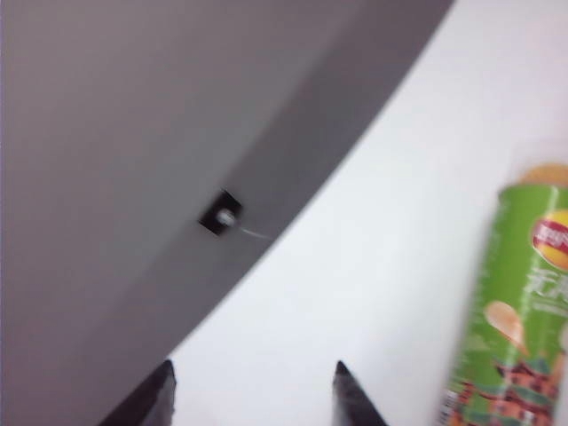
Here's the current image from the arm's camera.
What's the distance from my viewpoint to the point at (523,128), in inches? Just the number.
15.4
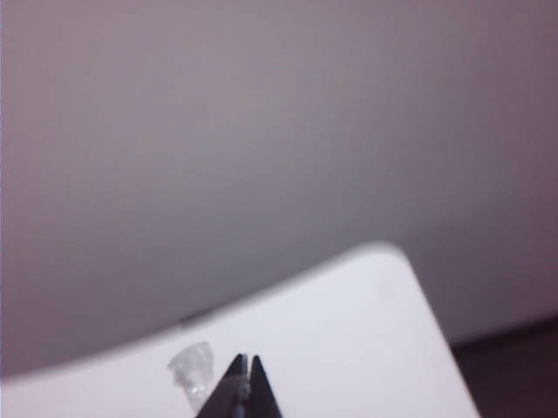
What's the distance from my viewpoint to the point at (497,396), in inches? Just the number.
41.1
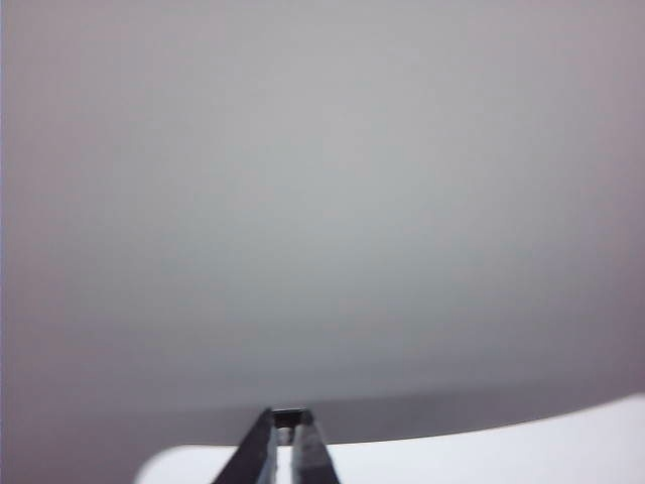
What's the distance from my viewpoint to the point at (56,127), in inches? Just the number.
25.1
